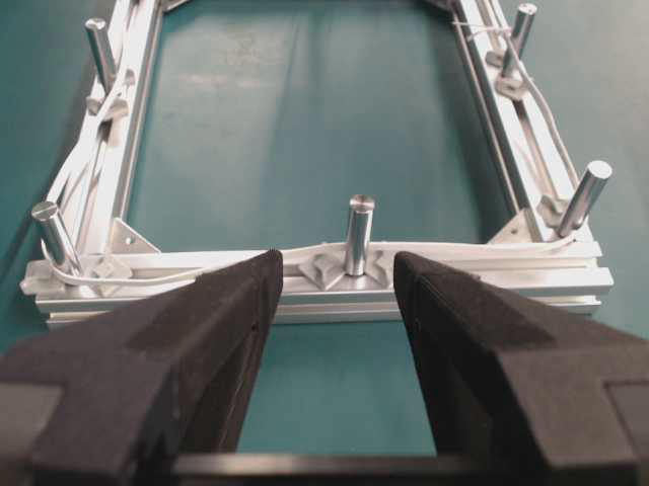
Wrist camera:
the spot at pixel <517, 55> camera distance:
44.1 cm
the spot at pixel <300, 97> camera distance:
48.4 cm
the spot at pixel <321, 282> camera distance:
34.2 cm
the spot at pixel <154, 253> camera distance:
35.3 cm
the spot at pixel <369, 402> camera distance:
33.0 cm
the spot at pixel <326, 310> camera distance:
35.2 cm
